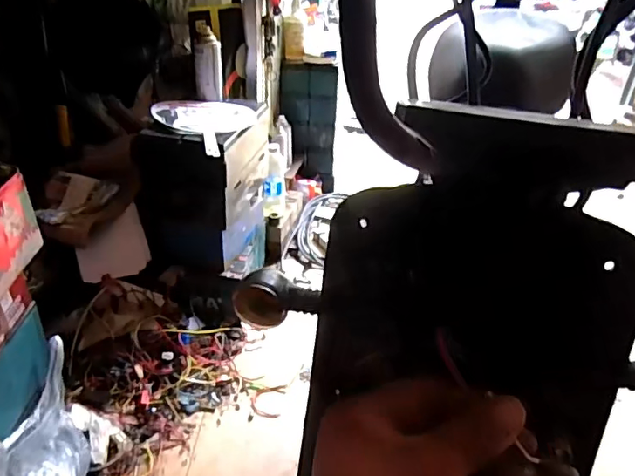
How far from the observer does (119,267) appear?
1223 millimetres

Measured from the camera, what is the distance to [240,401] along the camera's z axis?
1153mm

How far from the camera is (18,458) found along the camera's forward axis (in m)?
0.794

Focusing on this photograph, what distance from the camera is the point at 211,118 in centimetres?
120.6

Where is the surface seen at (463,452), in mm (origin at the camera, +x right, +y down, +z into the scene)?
(67, 99, 246)

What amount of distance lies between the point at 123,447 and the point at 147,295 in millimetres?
358

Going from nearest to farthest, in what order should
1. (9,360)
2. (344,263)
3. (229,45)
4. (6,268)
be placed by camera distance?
(344,263)
(6,268)
(9,360)
(229,45)

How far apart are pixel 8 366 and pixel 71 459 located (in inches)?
7.56

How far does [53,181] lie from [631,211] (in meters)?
2.002

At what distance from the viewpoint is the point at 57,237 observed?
1.118 m

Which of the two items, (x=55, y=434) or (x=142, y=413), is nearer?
(x=55, y=434)

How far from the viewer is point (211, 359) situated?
121.1 centimetres

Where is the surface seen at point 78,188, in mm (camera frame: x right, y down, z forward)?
(-607, -126, 1307)

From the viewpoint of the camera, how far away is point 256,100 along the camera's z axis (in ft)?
4.816

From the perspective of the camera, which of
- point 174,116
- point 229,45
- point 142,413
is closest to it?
point 142,413

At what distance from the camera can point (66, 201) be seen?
1.297 m

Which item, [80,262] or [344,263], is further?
[80,262]

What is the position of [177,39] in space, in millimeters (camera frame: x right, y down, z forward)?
(-443, -628, 1641)

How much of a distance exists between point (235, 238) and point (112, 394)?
1.501 feet

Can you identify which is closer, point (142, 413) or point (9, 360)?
point (9, 360)

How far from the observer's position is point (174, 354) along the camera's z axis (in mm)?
1167

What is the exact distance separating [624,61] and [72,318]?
2.298m

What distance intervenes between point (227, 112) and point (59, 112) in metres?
0.516
